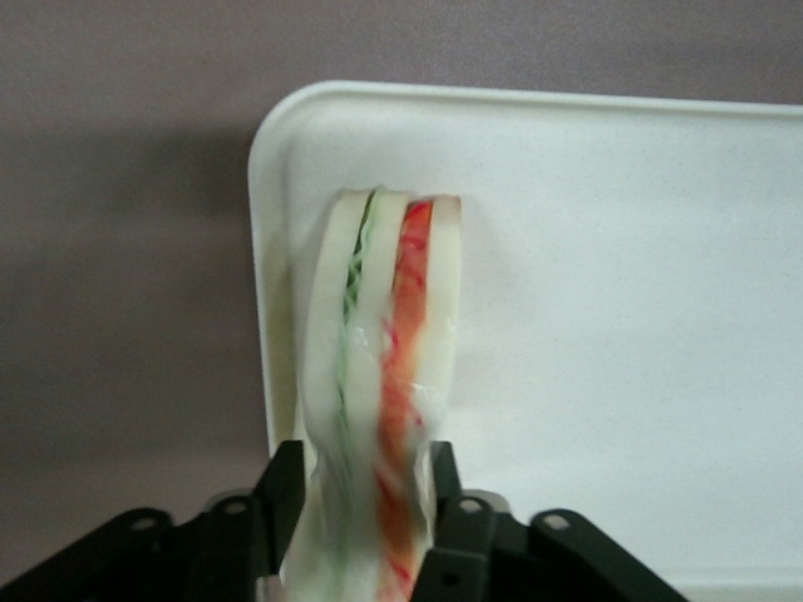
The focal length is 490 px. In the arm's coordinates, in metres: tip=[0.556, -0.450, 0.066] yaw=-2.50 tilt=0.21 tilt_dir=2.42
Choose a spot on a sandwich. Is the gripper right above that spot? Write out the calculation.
Sandwich: pixel (383, 364)
Going straight down, the gripper lands at: (368, 463)
Gap right in the image ≈ 0.006 m
Gap up in the image ≈ 0.043 m
Image right, in the arm's axes = (cos(yaw), sin(yaw)) = (cos(-2.50), sin(-2.50)) = (-0.801, -0.598)
Image up, in the arm's axes = (-sin(yaw), cos(yaw)) = (0.598, -0.801)
Move = gap right × image right + gap up × image up = 0.006 × (-0.801, -0.598) + 0.043 × (0.598, -0.801) = (0.021, -0.038) m
Goal = tip + move = (0.556, -0.450) + (0.021, -0.038) = (0.577, -0.488) m
Distance to move = √(0.021² + (-0.038)²) = 0.043 m
Lined up (within 0.02 m)? 0.043 ≥ 0.02, so no
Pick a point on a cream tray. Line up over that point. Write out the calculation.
Cream tray: pixel (627, 314)
Going straight down, the gripper lands at: (368, 463)
Gap right in the image ≈ 0.115 m
Gap up in the image ≈ 0.025 m
Image right, in the arm's axes = (cos(yaw), sin(yaw)) = (cos(-2.50), sin(-2.50)) = (-0.801, -0.598)
Image up, in the arm's axes = (-sin(yaw), cos(yaw)) = (0.598, -0.801)
Move = gap right × image right + gap up × image up = 0.115 × (-0.801, -0.598) + 0.025 × (0.598, -0.801) = (-0.077, -0.089) m
Goal = tip + move = (0.556, -0.450) + (-0.077, -0.089) = (0.479, -0.539) m
Distance to move = √((-0.077)² + (-0.089)²) = 0.118 m
Lined up before the move (within 0.02 m)? 0.118 ≥ 0.02, so no
